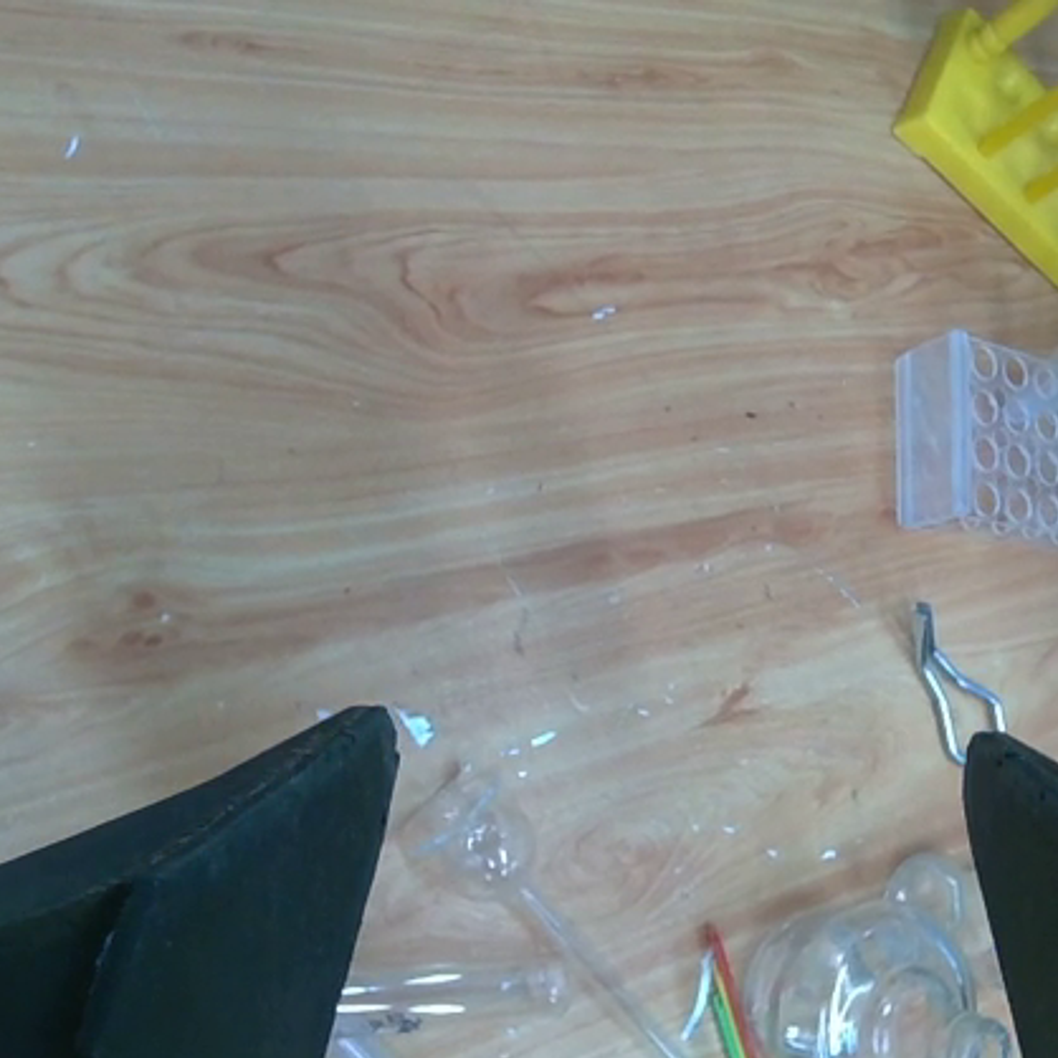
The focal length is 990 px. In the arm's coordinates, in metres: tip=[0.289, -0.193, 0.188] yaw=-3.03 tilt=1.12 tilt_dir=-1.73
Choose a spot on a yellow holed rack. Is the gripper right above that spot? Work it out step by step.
Yellow holed rack: pixel (1008, 140)
Going straight down, the gripper lands at: (395, 759)
Offset right in the picture ≈ 0.245 m
Offset up in the picture ≈ 0.285 m
Picture right, in the arm's axes = (cos(yaw), sin(yaw)) = (cos(-3.03), sin(-3.03)) = (-0.994, -0.111)
Picture up, in the arm's axes = (-sin(yaw), cos(yaw)) = (0.111, -0.994)
Move = offset right × picture right + offset up × picture up = 0.245 × (-0.994, -0.111) + 0.285 × (0.111, -0.994) = (-0.212, -0.310) m
Goal = tip + move = (0.289, -0.193) + (-0.212, -0.310) = (0.077, -0.503) m
Distance to move = √((-0.212)² + (-0.310)²) = 0.376 m
Lined up (within 0.02 m)? 0.376 ≥ 0.02, so no
